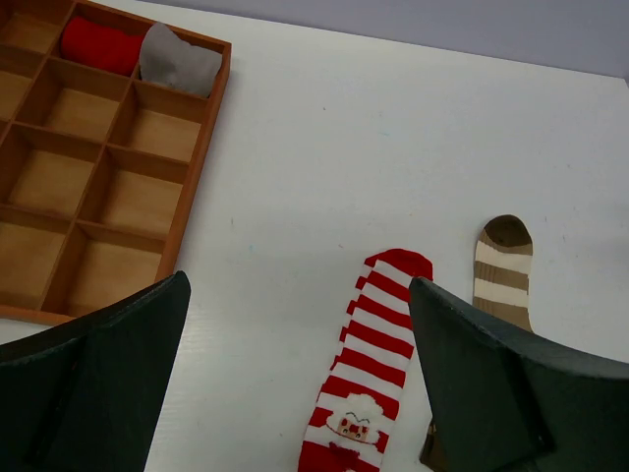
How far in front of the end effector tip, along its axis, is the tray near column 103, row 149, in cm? 22.1
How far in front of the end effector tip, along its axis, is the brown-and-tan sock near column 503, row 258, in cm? 21.3
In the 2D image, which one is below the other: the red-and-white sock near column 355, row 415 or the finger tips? the red-and-white sock near column 355, row 415
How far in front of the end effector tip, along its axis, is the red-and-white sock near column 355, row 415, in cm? 2.5
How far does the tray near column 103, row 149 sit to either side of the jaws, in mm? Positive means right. -202
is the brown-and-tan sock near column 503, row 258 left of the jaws nope
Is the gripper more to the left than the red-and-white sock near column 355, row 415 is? yep
